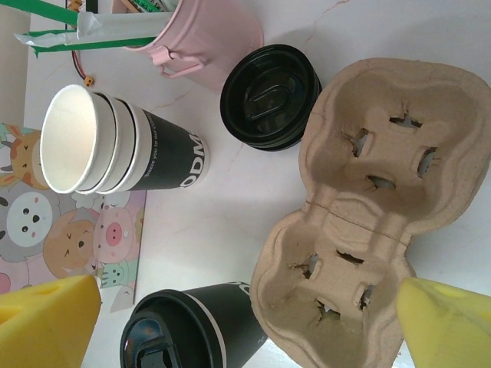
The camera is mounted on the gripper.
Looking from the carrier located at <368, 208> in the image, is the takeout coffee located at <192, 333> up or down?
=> down
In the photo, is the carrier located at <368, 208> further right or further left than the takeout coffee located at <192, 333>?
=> right
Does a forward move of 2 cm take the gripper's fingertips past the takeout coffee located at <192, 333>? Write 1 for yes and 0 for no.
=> 0
